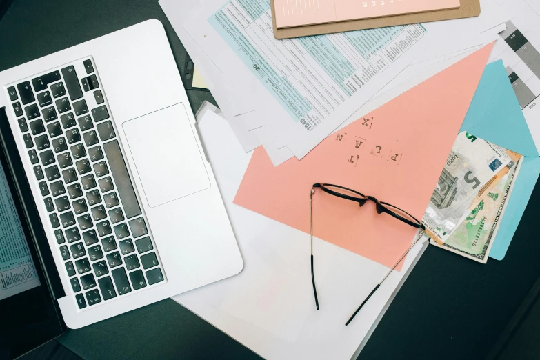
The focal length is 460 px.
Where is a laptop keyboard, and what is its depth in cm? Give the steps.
Location: (85, 184)
Endpoints: (48, 72), (121, 296)
Size in pixels = √((121 − 48)² + (296 − 72)²) = 236 px
True size ≈ 26.6 cm
Depth = focal length × true size / size in pixels = 460 × 26.6 / 236 = 51.8 cm
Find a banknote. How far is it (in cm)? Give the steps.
Location: (462, 181)
Endpoints: (432, 232), (488, 141)
Size in pixels = √((488 − 432)² + (232 − 141)²) = 107 px
True size ≈ 12.6 cm
Depth = focal length × true size / size in pixels = 460 × 12.6 / 107 = 54.2 cm
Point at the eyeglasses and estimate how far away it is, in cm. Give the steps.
Location: (361, 201)
Endpoints: (351, 189), (376, 290)
Size in pixels = √((376 − 351)² + (290 − 189)²) = 104 px
True size ≈ 12.2 cm
Depth = focal length × true size / size in pixels = 460 × 12.2 / 104 = 54.0 cm
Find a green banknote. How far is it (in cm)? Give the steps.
Location: (481, 221)
Endpoints: (461, 254), (521, 158)
Size in pixels = √((521 − 461)² + (254 − 158)²) = 113 px
True size ≈ 13.5 cm
Depth = focal length × true size / size in pixels = 460 × 13.5 / 113 = 55.0 cm
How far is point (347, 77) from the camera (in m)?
0.546
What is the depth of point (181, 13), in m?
0.559
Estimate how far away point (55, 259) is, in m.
0.525
